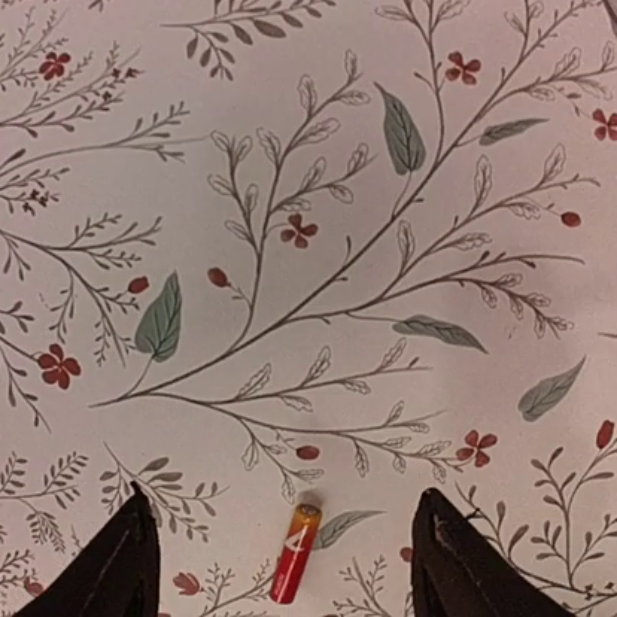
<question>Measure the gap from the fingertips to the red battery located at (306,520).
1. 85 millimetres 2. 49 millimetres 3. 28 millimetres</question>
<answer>1</answer>
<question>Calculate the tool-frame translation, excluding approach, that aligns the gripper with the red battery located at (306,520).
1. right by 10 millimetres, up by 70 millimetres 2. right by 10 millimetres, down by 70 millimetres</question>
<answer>2</answer>
